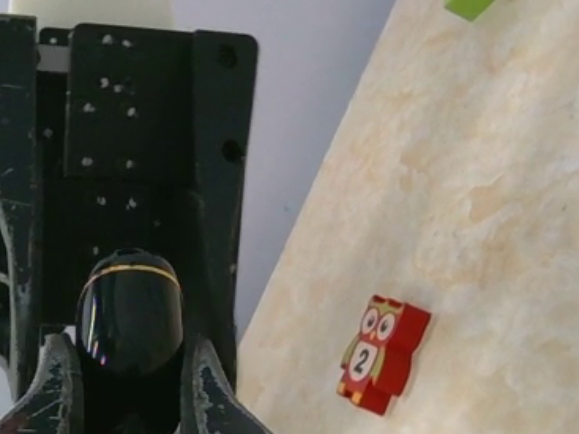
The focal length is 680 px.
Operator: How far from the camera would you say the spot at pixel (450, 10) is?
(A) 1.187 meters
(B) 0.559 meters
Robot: B
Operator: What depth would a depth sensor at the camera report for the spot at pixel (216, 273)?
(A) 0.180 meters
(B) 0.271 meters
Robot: A
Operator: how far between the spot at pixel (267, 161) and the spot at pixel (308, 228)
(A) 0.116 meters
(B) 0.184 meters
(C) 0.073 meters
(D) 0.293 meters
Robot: A
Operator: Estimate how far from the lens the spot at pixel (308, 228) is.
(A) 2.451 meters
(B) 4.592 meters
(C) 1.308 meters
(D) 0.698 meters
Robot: D
